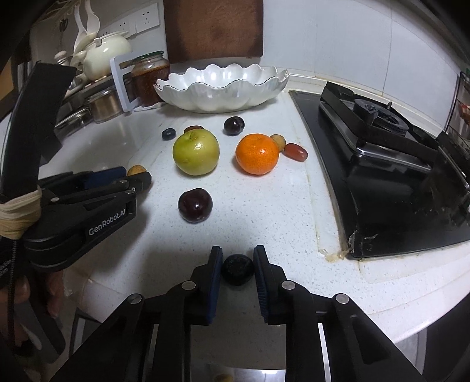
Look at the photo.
(1) With the gripper opened to 10 millimeters, will the blueberry at (234, 125) fit between the fingers?
Solution: no
